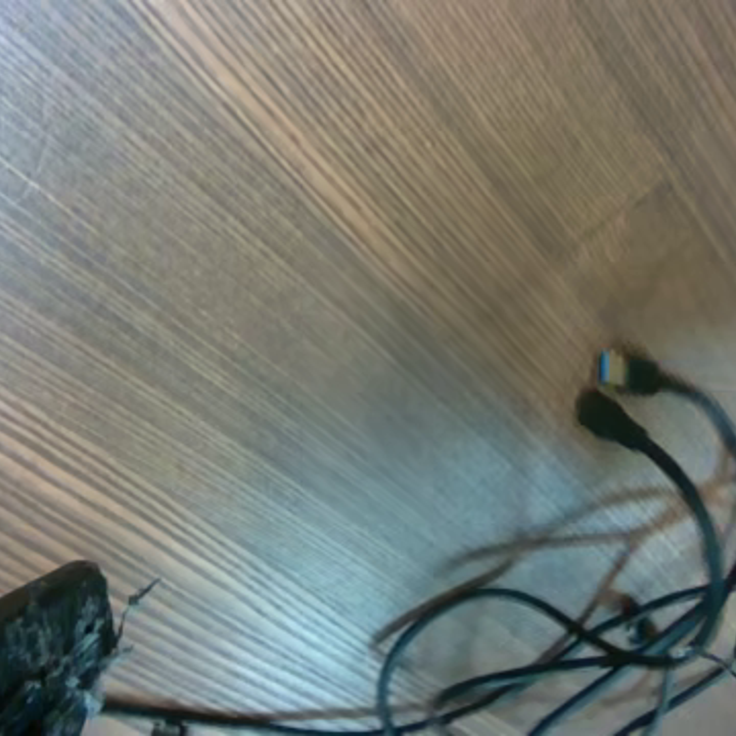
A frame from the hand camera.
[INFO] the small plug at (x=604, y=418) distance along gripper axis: 17.9 cm.
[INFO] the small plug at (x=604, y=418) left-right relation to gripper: Right.
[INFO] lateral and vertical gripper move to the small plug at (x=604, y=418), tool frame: Right 7.4 cm, down 7.3 cm.
